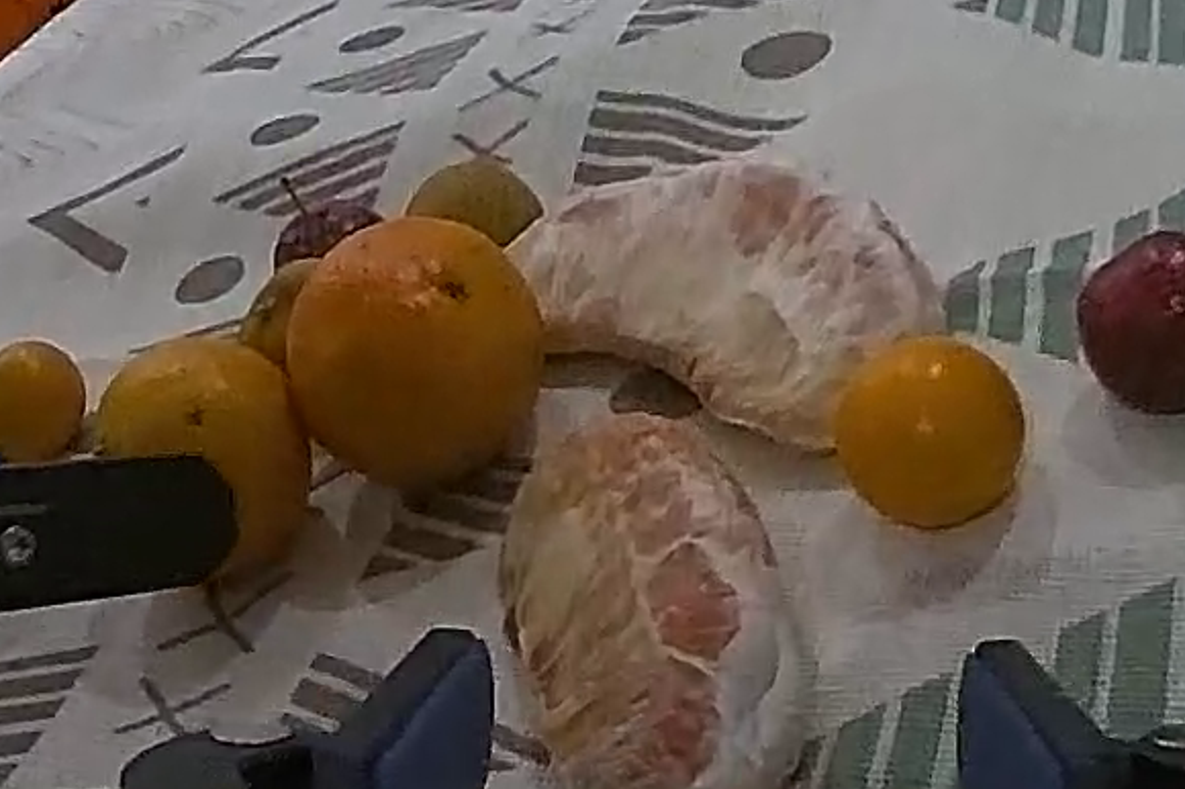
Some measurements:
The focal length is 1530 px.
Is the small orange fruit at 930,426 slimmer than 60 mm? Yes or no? yes
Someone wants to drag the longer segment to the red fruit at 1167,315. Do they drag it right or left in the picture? right
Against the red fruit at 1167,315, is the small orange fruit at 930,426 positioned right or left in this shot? left
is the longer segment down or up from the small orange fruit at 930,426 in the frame up
